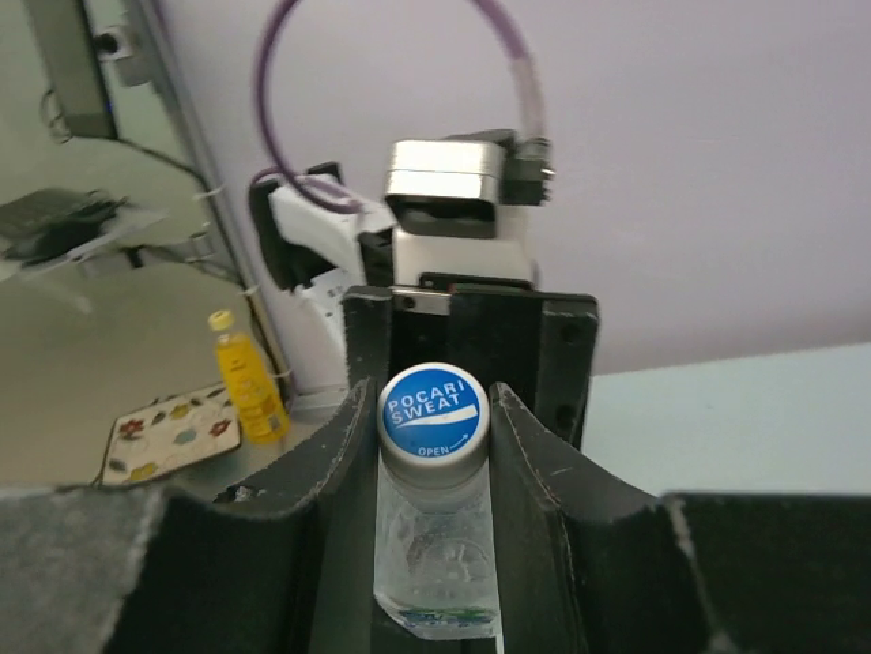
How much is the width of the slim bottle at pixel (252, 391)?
The slim bottle at pixel (252, 391): about 6.0 centimeters.
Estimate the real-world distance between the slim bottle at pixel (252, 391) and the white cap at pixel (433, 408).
Around 73.6 centimeters.
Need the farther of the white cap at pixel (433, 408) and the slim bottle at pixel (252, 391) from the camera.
Probably the slim bottle.
